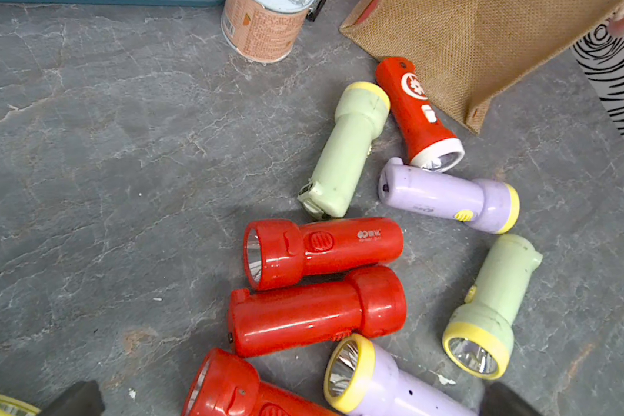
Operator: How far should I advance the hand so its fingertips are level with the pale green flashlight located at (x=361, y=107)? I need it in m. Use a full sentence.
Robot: Along the gripper's pointing direction, the pale green flashlight located at (x=361, y=107) lies ahead of the fingertips by 0.264 metres.
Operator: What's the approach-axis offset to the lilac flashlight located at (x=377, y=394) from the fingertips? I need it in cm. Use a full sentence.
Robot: For the fingertips to be even with the lilac flashlight located at (x=377, y=394), the arm must advance 9.8 centimetres.
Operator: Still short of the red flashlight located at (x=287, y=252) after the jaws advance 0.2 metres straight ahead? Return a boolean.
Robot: false
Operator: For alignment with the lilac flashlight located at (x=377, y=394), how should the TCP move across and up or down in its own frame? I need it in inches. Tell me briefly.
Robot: Shift 2.2 inches to the right and 5.5 inches down.
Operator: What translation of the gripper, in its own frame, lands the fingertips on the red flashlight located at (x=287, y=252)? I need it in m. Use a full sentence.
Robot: The gripper should go 0.001 metres to the left, 0.074 metres down and 0.148 metres forward.
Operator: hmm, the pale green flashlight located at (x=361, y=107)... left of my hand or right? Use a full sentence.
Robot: For alignment with the pale green flashlight located at (x=361, y=107), the direction of travel is right.
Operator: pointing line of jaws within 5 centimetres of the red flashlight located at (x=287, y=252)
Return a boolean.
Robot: false
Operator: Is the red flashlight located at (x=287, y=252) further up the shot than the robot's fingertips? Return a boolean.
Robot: True.
